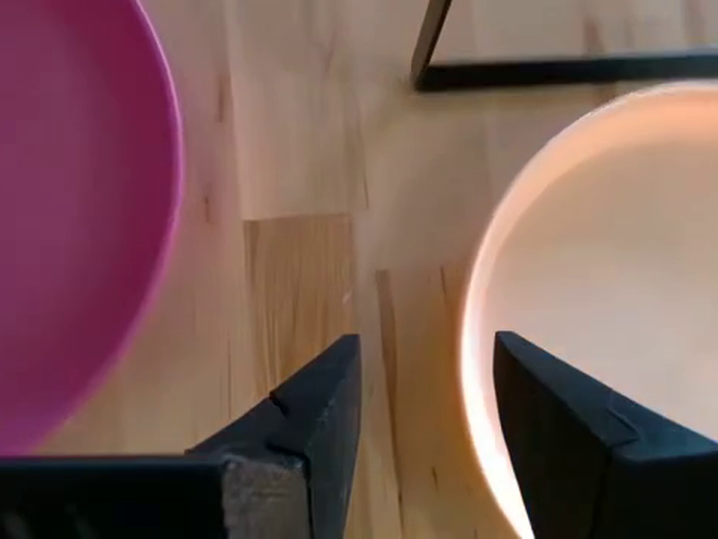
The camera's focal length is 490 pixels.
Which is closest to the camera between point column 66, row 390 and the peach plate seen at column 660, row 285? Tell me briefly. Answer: It looks like point column 66, row 390 is nearer.
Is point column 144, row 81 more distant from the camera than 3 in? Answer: Yes.
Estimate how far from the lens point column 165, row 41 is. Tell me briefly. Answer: 6.8 in, roughly.
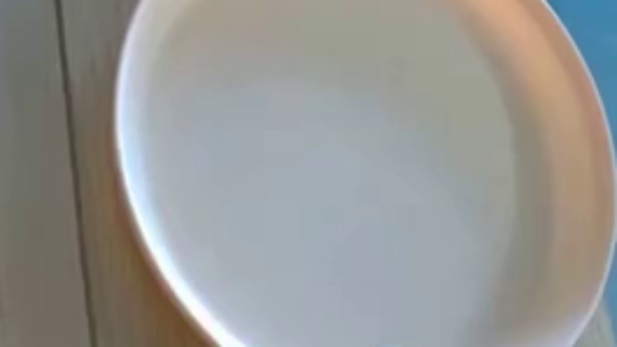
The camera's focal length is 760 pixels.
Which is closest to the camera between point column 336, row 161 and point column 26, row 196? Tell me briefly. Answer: It looks like point column 336, row 161 is nearer.
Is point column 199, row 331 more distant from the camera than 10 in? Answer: No.
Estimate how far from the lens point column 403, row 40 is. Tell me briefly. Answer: 11.5 in, roughly.
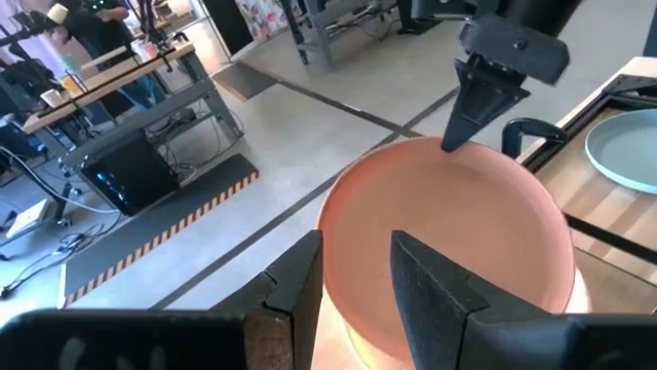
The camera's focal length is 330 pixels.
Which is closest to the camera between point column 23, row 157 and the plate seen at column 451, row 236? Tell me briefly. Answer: It looks like the plate seen at column 451, row 236 is nearer.
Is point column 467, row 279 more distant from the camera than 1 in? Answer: Yes.
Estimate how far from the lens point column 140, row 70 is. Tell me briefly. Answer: 93.4 in, roughly.
